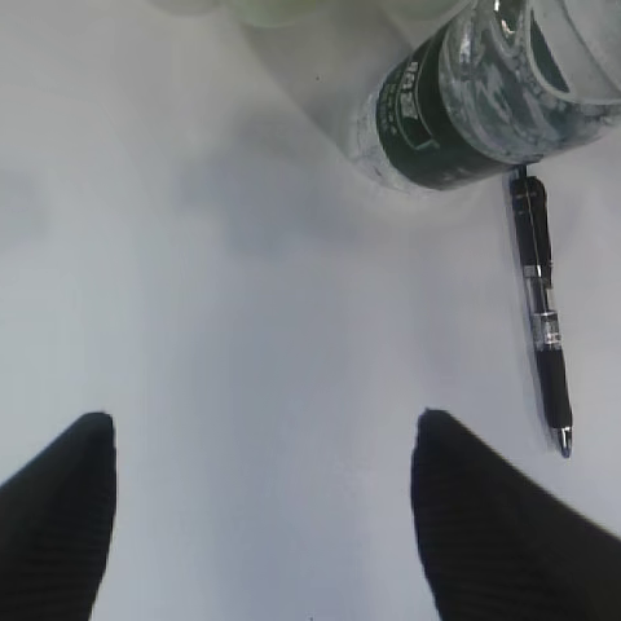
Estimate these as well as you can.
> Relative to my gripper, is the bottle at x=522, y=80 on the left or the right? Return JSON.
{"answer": "right"}
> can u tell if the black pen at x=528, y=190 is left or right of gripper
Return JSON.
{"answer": "right"}
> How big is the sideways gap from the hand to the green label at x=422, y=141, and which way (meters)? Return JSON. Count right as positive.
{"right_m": 0.061}
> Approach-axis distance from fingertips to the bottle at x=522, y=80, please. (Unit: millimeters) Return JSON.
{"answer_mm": 95}
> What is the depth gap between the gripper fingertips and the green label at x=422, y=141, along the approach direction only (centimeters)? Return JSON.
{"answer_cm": 14.5}
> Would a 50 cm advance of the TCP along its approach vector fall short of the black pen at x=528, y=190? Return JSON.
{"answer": false}
